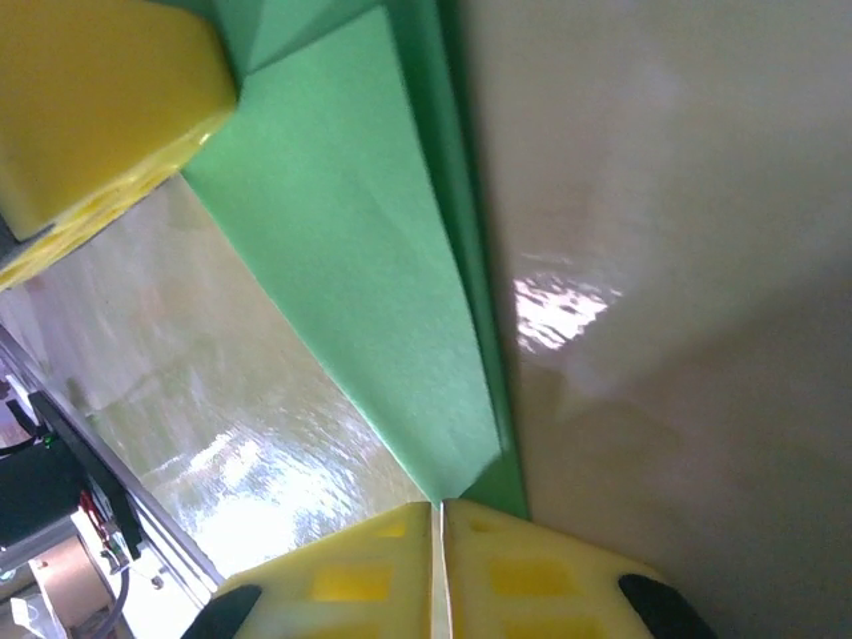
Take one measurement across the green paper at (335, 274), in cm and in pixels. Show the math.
True size ≈ 6.8 cm
Edges: (276, 63), (383, 440)
Apparent size = √((383 - 276)² + (440 - 63)²) = 392 px
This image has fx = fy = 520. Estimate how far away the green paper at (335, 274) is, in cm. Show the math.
Distance = focal length · true size / apparent size = 520 · 6.8 / 392 = 9.0 cm
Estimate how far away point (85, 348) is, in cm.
25.9
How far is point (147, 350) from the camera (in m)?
0.187
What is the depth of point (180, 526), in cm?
26.1
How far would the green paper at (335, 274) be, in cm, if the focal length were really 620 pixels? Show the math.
Distance = focal length · true size / apparent size = 620 · 6.8 / 392 = 10.8 cm
